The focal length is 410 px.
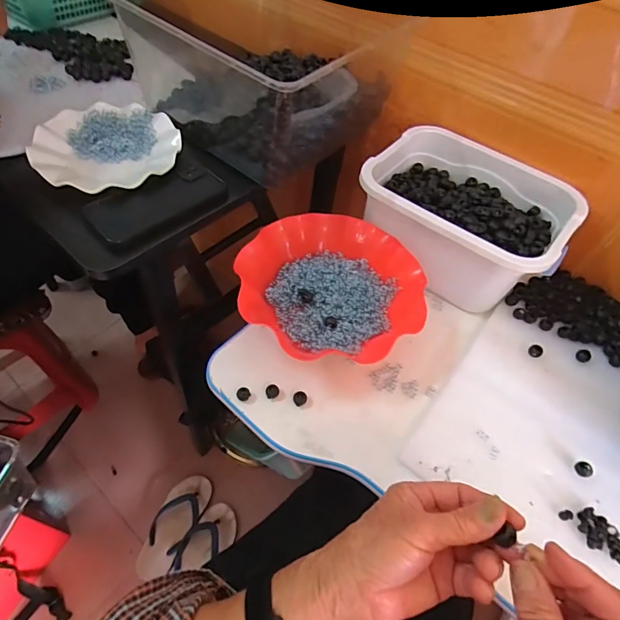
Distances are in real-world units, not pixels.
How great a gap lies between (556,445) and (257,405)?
332mm

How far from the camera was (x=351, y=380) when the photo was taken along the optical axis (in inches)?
19.61

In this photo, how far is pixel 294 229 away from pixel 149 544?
2.637ft

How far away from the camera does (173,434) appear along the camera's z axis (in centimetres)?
103.1

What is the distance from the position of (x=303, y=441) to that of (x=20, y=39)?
797mm

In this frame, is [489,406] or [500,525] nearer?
[500,525]

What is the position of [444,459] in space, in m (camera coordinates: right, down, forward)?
(0.141, 0.161, 0.447)

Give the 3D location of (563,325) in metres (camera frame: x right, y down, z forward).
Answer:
(0.324, 0.023, 0.567)

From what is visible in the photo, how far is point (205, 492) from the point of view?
98.5 cm

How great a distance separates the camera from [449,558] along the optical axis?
0.30 meters

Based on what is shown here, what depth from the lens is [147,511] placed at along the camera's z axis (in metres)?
0.98

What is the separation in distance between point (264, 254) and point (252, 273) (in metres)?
0.04

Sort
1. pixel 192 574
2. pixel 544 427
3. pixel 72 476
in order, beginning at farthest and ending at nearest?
pixel 72 476 > pixel 544 427 > pixel 192 574

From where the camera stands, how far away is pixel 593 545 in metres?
0.41

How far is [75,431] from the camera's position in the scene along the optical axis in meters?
1.04

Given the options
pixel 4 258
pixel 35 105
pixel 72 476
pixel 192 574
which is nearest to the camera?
pixel 192 574

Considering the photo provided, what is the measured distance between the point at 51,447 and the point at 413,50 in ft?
3.87

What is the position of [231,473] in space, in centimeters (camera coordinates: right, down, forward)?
(-20.6, 42.4, 102.7)

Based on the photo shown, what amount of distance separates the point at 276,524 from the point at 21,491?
0.48 m

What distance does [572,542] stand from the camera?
409 millimetres

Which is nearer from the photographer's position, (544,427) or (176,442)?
(544,427)

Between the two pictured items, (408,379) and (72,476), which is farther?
(72,476)

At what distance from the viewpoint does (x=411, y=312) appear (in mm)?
508
